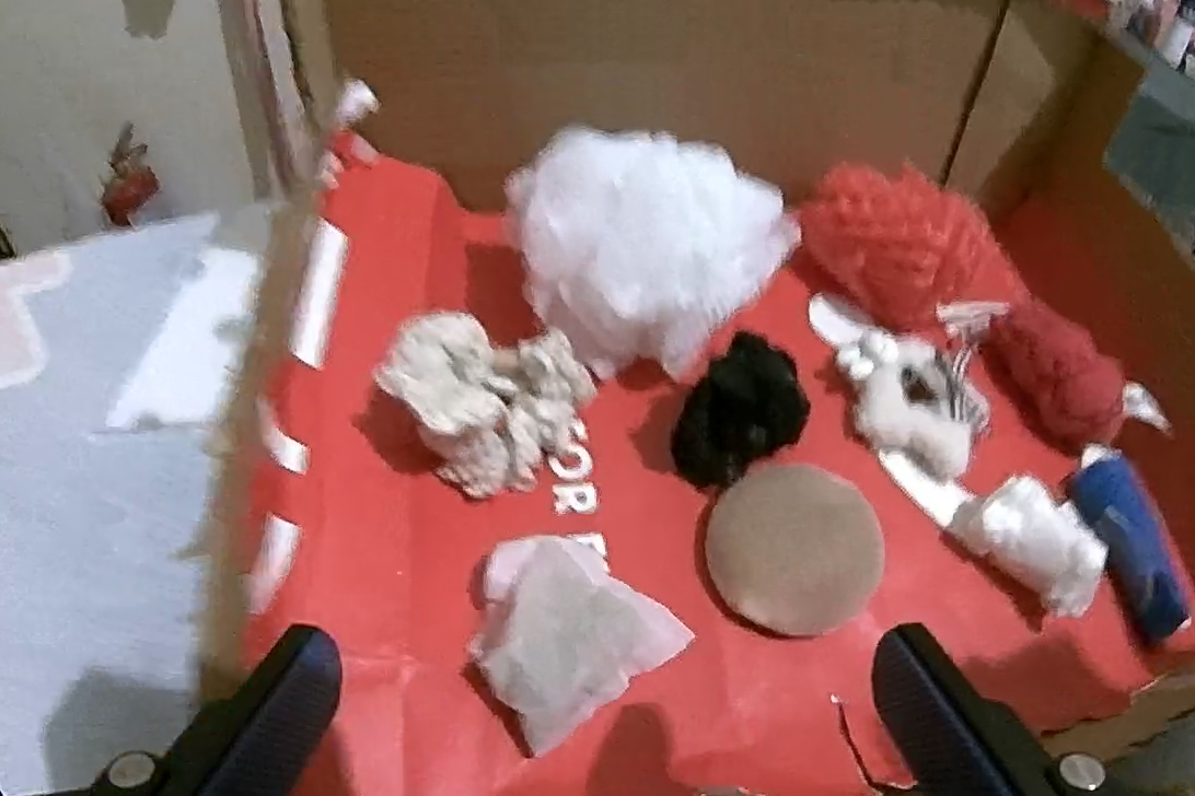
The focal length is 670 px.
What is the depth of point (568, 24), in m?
0.214
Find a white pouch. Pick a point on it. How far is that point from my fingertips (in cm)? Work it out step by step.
Where the fingertips would meet: pixel (603, 616), depth ≈ 13.1 cm
White pouch: pixel (571, 646), depth ≈ 16.1 cm
Forward = object depth − fingertip depth = 16.1 − 13.1 = 3.0 cm
Right of the fingertips ≈ -0.8 cm
Down from the fingertips ≈ 1.6 cm
Total distance = √(forward² + right² + down²) = √(3.0² + (-0.8)² + 1.6²) = 3.5 cm
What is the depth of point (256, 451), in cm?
14.2
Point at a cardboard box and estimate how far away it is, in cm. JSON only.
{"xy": [659, 34], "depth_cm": 22.2}
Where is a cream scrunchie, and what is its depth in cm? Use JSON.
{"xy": [484, 406], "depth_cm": 17.1}
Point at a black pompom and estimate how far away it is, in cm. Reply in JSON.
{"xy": [741, 422], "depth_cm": 19.2}
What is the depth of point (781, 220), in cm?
21.7
